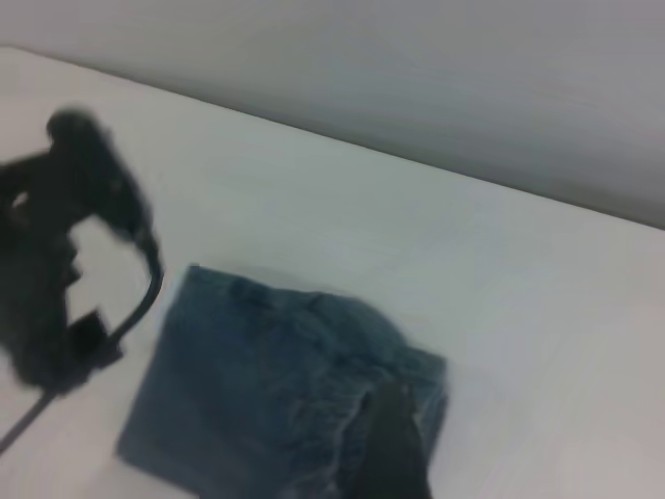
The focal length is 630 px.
the spot at <70, 456> distance from lens	25.5 in
the spot at <173, 123> camera range	33.9 in
the spot at <470, 253> camera depth	26.2 in
straight-line distance the spot at <173, 123> to the spot at <70, 456>	17.4 in
viewer distance to the spot at <444, 416>	22.9 in
the spot at <635, 288> depth value	23.9 in
3D distance between the spot at <635, 288> and the spot at <74, 408>	22.8 in
